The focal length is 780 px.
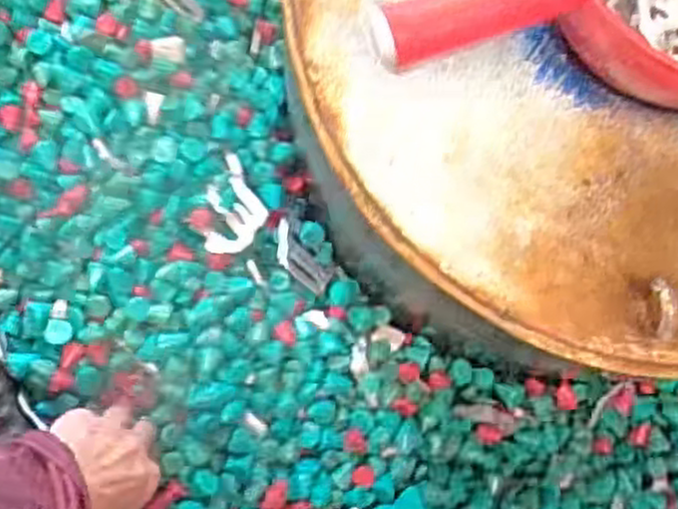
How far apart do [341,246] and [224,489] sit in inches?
8.00

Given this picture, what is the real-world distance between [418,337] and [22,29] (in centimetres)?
37.3

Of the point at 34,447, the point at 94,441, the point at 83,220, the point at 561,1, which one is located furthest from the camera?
the point at 83,220

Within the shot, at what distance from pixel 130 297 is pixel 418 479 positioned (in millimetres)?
241

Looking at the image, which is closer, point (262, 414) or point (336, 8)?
point (336, 8)

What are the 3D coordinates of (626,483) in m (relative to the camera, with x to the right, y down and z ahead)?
(0.210, 0.167, 0.569)

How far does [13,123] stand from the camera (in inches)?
21.96

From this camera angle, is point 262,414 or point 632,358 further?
point 262,414

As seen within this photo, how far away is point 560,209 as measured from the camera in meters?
0.429

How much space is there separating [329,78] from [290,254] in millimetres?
182

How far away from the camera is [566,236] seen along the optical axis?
428 millimetres

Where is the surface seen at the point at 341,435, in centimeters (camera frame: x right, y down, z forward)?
(0.2, 13.1, 56.9)

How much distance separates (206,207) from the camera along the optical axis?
0.567m

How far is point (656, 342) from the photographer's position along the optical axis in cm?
42.3

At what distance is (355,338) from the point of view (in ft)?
1.963

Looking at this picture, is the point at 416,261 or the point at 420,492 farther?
the point at 420,492

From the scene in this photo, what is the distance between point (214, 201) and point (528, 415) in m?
0.290

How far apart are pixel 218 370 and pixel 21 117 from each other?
0.229m

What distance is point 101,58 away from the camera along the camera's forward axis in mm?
572

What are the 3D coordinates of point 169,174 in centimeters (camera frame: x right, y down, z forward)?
(-12.3, -5.8, 56.3)

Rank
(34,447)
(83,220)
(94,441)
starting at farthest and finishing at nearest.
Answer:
1. (83,220)
2. (94,441)
3. (34,447)

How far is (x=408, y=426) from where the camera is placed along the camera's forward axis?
575 mm

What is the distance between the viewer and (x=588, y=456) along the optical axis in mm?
583
